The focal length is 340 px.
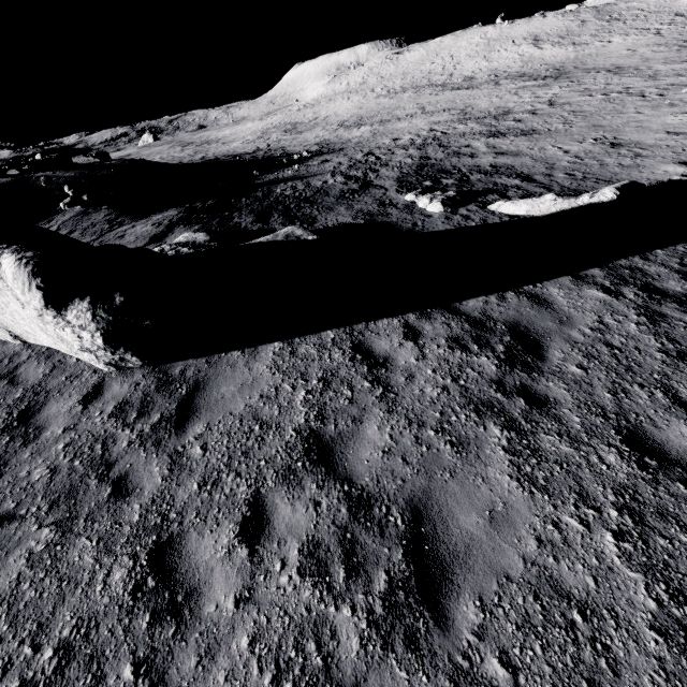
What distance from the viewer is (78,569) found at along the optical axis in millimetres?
3838

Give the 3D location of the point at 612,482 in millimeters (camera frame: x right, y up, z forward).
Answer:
(3088, -1597, 3945)

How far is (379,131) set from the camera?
32.5 meters

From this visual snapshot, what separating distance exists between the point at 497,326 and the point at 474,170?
501 inches

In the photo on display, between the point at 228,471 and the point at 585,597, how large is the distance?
409cm

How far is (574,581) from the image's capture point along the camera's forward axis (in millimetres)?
3277

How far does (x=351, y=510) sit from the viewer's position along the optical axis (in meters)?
4.02

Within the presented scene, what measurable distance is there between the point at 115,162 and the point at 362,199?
1749 centimetres

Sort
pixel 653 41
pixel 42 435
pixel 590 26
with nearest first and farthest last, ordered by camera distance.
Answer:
pixel 42 435
pixel 653 41
pixel 590 26

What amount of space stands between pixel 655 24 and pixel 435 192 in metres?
58.3

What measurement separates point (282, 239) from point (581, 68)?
44.5 metres

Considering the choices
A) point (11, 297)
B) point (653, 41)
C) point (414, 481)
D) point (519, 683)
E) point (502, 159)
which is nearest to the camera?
point (519, 683)

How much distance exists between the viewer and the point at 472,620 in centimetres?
313

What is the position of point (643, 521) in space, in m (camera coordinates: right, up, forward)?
(3.14, -1.86, 3.60)

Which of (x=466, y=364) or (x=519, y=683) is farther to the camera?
(x=466, y=364)

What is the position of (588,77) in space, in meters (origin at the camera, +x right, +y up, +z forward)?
(21.86, 23.67, 30.61)

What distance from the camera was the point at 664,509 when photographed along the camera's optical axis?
12.0 ft

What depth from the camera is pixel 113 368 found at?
21.3 ft

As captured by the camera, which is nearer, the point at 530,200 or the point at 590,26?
the point at 530,200

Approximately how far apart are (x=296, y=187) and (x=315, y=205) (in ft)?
12.7

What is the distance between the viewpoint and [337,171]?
64.1ft

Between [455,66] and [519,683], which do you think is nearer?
[519,683]

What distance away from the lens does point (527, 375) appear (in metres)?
5.38
